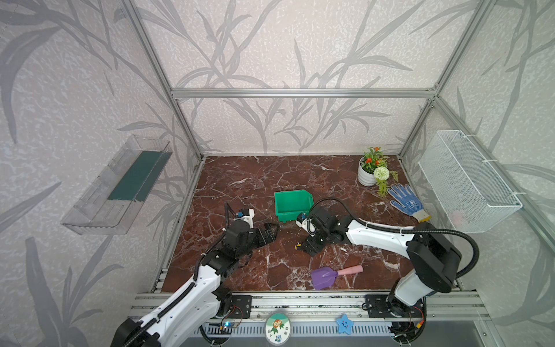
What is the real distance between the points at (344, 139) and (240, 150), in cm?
60.6
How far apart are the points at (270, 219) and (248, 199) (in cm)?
16.0
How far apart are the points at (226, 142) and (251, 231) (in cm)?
71.6
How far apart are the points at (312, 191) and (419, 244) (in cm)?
64.9
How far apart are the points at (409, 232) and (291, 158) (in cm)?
81.5
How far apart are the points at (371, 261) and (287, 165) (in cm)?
62.4
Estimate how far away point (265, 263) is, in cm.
85.2
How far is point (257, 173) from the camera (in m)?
1.157
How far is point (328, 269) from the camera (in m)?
0.819
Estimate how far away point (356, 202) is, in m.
1.039
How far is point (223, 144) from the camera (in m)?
1.220
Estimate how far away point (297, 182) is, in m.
1.117
